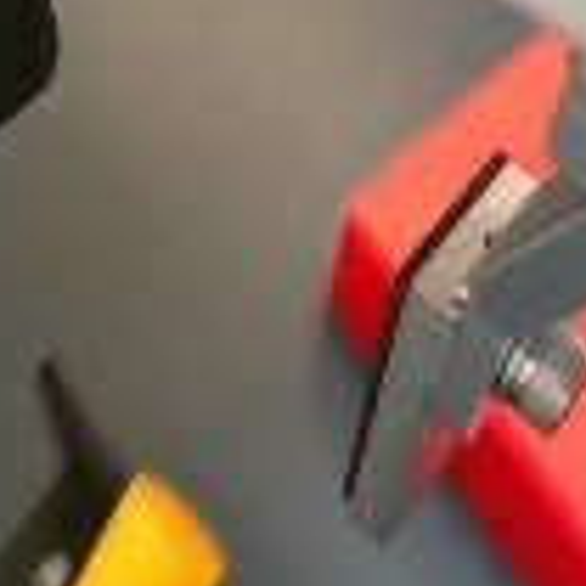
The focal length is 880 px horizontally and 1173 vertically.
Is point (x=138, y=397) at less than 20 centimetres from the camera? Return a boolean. false
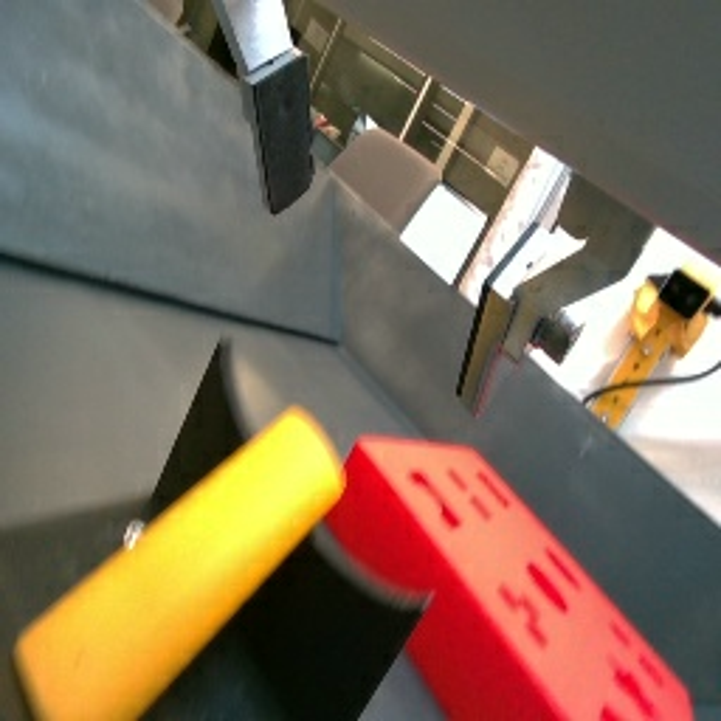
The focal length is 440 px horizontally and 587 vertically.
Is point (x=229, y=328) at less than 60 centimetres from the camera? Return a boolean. true
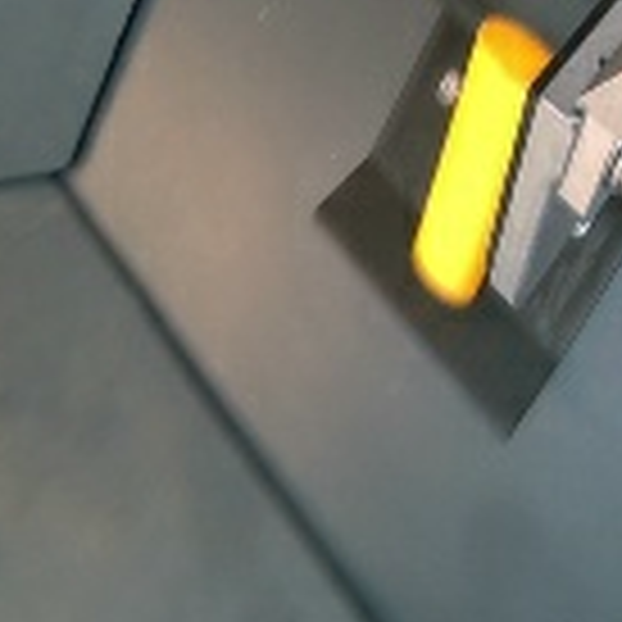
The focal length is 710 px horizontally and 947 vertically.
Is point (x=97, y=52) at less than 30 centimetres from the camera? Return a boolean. false
